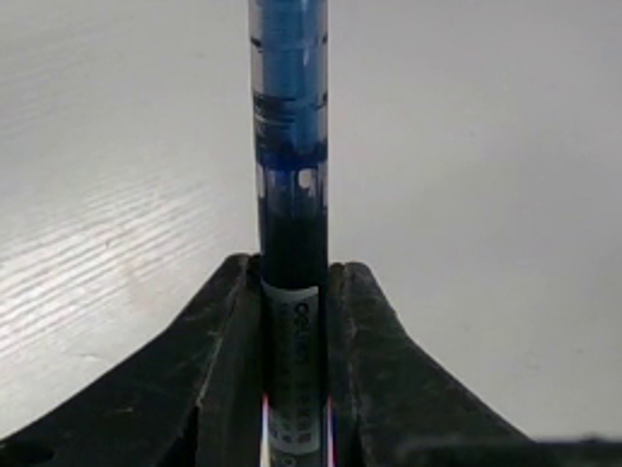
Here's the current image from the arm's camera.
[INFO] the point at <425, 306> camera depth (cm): 51
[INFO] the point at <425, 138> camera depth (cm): 57
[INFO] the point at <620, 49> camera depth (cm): 69
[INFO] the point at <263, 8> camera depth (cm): 11
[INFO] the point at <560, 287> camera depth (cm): 56
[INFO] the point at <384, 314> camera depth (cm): 12
